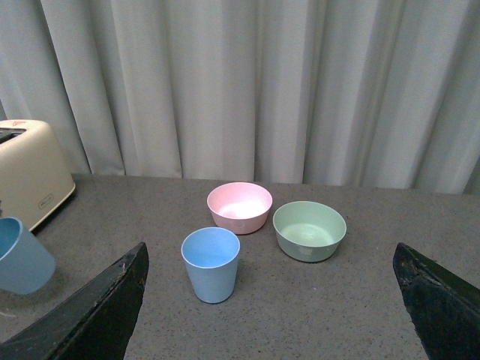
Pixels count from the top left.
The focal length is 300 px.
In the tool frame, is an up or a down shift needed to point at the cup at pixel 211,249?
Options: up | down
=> down
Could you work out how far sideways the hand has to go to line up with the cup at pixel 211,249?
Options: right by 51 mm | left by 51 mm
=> left by 51 mm
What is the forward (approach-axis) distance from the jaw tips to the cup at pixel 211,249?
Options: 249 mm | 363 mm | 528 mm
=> 249 mm
